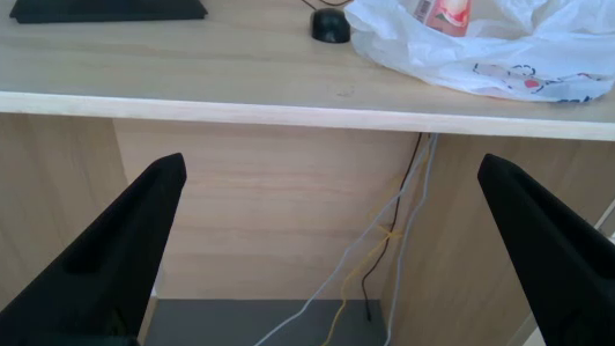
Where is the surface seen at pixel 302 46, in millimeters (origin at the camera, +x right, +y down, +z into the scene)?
(-6, -151, 459)

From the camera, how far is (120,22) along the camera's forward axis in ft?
1.582

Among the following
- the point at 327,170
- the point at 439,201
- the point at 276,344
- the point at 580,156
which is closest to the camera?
the point at 580,156

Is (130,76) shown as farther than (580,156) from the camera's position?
No

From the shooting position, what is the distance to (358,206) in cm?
101.9

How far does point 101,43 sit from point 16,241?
0.368 metres

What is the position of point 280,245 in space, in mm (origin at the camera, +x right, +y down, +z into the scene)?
(-78, 216, 1103)

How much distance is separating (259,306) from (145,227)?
119.6 centimetres

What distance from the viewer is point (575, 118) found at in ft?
1.149

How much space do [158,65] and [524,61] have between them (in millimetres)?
348

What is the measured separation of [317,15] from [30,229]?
55.7 cm

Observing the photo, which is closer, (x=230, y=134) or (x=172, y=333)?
(x=230, y=134)

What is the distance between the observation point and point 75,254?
8.2 cm

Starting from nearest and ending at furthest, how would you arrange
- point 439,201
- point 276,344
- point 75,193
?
point 75,193
point 439,201
point 276,344

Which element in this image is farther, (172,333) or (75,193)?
(172,333)

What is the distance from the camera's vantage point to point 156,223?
0.343 feet

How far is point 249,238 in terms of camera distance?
108.4 centimetres

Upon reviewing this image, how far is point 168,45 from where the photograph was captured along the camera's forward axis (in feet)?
1.394

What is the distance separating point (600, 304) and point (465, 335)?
76.2 centimetres

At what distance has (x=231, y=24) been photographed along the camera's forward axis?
20.07 inches

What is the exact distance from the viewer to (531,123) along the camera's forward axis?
0.341 m

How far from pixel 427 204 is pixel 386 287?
390mm

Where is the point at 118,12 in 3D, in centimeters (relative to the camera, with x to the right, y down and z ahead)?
(-24.2, -20.6, 48.5)
